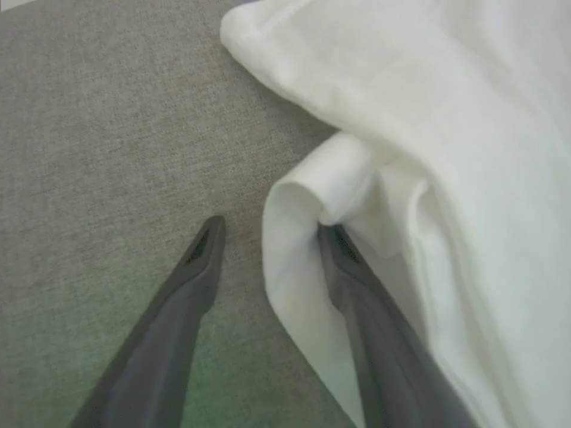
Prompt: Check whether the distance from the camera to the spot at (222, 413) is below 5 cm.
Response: no

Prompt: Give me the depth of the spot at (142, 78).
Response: 10.6 cm

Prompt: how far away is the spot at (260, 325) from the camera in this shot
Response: 9.4 cm

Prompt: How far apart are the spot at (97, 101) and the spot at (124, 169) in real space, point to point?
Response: 3.1 cm

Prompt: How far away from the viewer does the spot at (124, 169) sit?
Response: 9.8 cm

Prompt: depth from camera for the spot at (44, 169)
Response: 9.7 cm

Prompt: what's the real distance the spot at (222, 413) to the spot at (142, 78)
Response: 12.1 cm

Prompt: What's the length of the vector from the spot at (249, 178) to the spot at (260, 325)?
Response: 4.9 cm

